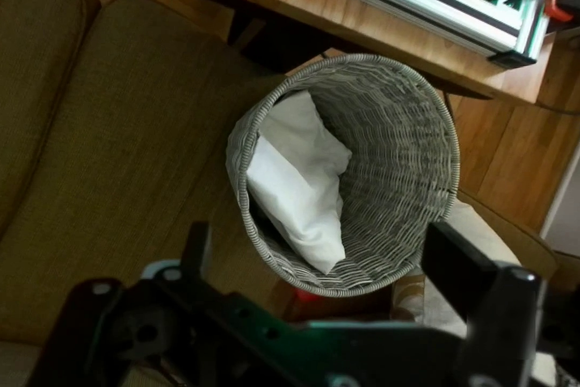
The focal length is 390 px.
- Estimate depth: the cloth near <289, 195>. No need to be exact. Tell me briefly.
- The camera is 46 cm from the cloth near <289, 195>.
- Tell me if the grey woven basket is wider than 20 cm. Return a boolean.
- true
